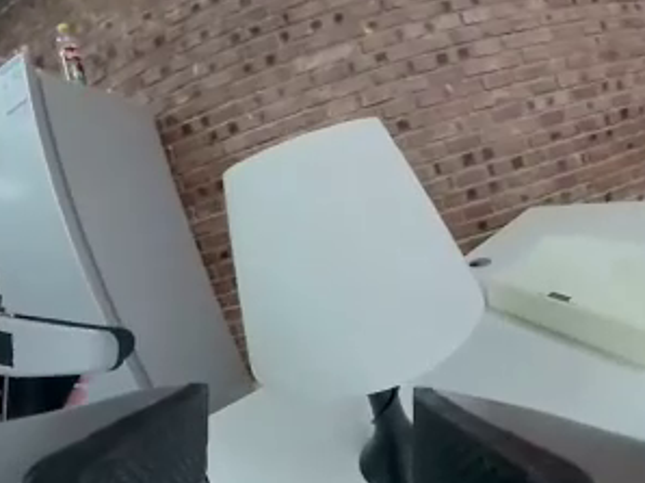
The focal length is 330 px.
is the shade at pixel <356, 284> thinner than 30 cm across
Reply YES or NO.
YES
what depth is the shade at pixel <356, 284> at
20.9 cm
